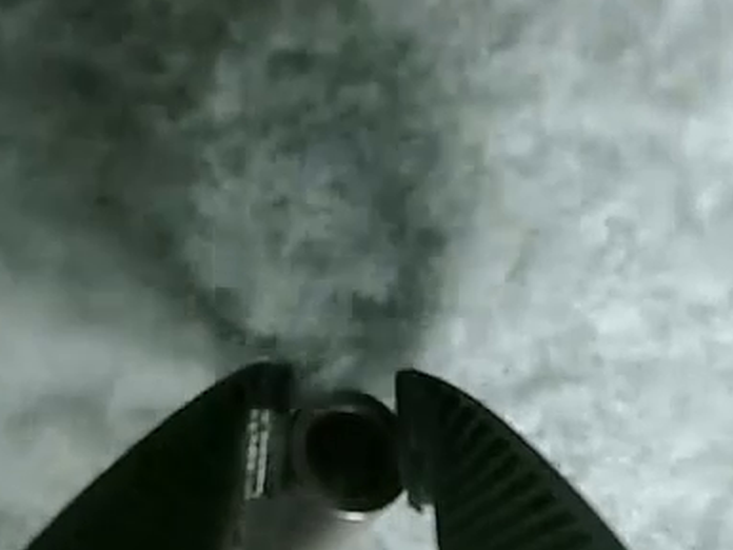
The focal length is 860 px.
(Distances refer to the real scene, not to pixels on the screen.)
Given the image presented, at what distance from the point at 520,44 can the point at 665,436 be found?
73 millimetres

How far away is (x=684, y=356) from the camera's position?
137 mm

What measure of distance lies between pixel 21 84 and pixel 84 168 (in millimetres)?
15

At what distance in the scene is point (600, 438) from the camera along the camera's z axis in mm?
148

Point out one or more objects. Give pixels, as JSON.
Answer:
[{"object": "dark sleeve", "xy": [324, 486]}]

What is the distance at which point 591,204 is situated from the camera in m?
0.125

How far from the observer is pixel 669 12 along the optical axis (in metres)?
0.109

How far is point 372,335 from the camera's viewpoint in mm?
141

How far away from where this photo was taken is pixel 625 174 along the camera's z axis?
0.122 meters

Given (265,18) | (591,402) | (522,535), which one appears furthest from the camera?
(591,402)

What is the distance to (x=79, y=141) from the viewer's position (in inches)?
5.02

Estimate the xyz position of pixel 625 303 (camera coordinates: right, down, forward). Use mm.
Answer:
(40, 4, 133)

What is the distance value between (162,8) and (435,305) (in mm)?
60

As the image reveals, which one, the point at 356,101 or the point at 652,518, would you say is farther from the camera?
the point at 652,518

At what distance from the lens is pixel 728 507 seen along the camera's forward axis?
153 millimetres

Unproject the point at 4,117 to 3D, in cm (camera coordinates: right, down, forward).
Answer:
(-5.3, -2.3, 12.6)

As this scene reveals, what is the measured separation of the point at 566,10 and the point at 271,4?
0.039 meters

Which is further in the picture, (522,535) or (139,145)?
(139,145)
